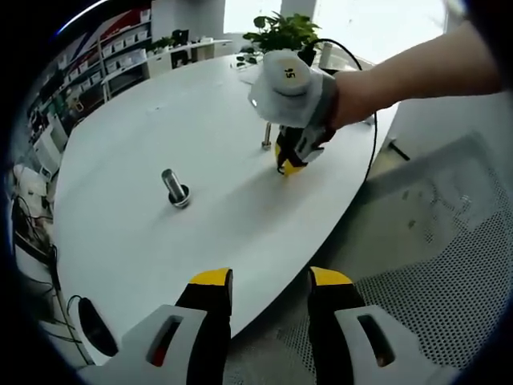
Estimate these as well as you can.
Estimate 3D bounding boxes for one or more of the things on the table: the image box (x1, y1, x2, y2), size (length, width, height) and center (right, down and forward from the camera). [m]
1. silver metal bolt: [161, 168, 190, 209], [0.034, 0.027, 0.068], [-0.116, -0.002, 0.229] m

